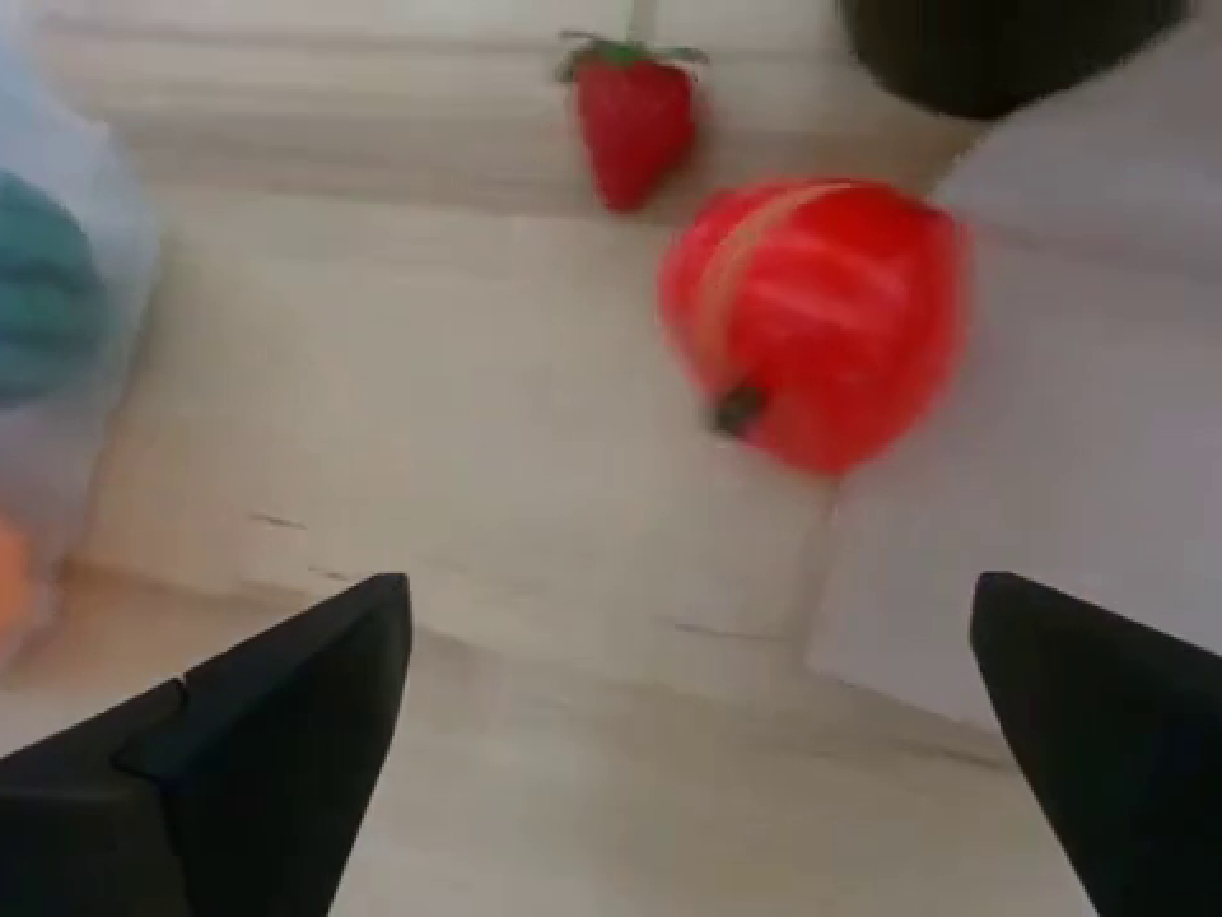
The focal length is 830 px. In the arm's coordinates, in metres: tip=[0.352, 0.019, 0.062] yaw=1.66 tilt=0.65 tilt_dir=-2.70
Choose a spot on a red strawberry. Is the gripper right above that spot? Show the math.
Red strawberry: pixel (637, 90)
Going straight down, the gripper lands at: (768, 631)
Gap right in the image: about -0.023 m
Gap up in the image: about 0.123 m
Image right, in the arm's axes = (cos(yaw), sin(yaw)) = (cos(1.66), sin(1.66)) = (-0.089, 0.996)
Image up, in the arm's axes = (-sin(yaw), cos(yaw)) = (-0.996, -0.089)
Move = gap right * image right + gap up * image up = -0.023 * (-0.089, 0.996) + 0.123 * (-0.996, -0.089) = (-0.120, -0.034) m
New position = tip + move = (0.352, 0.019) + (-0.120, -0.034) = (0.232, -0.015) m
Length of the move = sqrt((-0.120)^2 + (-0.034)^2) = 0.125 m
Lined up (within 0.02 m)? 0.125 >= 0.02, so no
